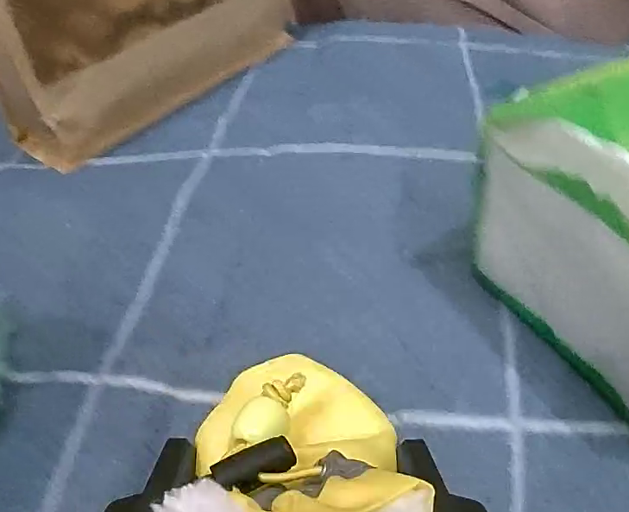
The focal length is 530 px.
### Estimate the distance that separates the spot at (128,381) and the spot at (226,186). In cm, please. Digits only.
9.4

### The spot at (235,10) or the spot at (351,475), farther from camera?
spot at (235,10)

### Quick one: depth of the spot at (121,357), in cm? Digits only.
15.8

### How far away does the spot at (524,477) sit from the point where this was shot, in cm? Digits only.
11.9

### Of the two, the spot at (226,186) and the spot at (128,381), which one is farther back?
spot at (226,186)

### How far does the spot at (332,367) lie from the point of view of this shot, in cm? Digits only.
14.9

